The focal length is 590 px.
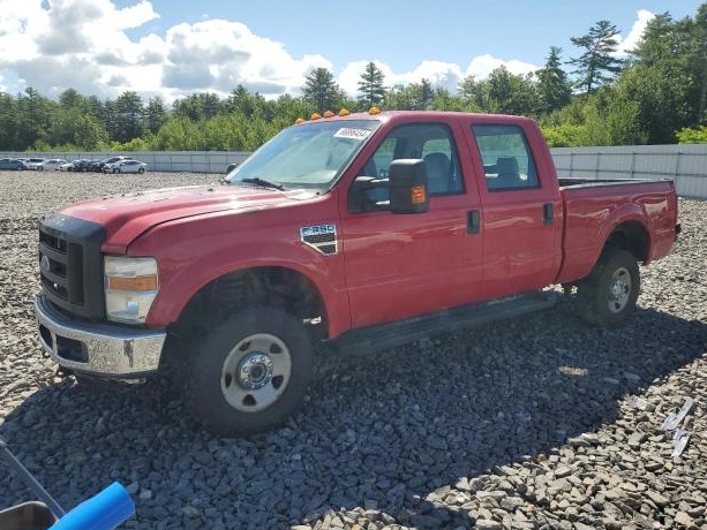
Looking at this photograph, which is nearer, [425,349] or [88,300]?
[88,300]

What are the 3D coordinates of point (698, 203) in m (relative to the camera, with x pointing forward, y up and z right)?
(19.03, 1.99, 11.14)

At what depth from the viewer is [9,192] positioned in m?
23.2

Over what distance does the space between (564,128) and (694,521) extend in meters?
46.1

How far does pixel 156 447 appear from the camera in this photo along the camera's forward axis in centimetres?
370

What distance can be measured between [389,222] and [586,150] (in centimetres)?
2317

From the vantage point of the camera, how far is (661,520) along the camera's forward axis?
3030mm

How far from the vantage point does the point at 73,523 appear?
142 centimetres

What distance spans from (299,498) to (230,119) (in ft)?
220

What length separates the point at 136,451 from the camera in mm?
3664

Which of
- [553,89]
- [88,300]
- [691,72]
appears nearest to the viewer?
[88,300]

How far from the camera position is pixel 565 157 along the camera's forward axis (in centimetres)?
2542

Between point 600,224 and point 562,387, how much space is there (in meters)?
1.86

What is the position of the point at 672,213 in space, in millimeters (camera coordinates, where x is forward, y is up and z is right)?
(6445, 562, 3495)

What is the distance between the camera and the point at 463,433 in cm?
391

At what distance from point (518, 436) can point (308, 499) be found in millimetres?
1507

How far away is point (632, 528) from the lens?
116 inches

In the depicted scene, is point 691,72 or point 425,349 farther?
point 691,72

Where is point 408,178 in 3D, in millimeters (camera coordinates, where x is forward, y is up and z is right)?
(3730, 550, 350)

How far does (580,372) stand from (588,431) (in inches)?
41.1

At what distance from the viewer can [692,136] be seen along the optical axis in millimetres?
30753

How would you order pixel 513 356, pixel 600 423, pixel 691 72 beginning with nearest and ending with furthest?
1. pixel 600 423
2. pixel 513 356
3. pixel 691 72
